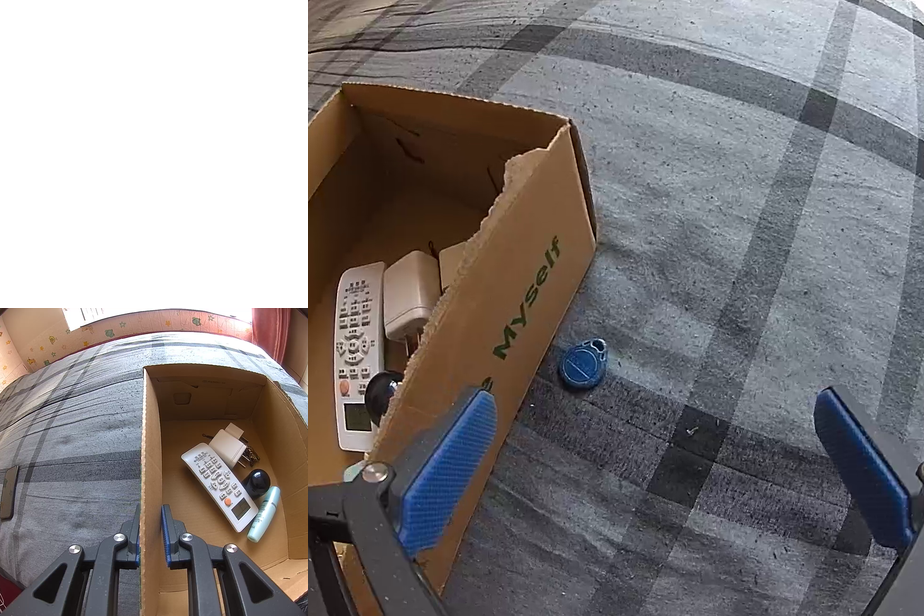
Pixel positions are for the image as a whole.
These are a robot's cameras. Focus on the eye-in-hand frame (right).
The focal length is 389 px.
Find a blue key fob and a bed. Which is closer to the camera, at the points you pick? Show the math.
Blue key fob: pixel (584, 363), depth ≈ 22.1 cm
Bed: pixel (792, 155), depth ≈ 28.2 cm
Compare the depths: 22.1 < 28.2
Closer to the camera: blue key fob
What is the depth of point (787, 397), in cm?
21.1
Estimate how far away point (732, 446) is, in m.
0.201
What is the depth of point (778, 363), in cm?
22.1
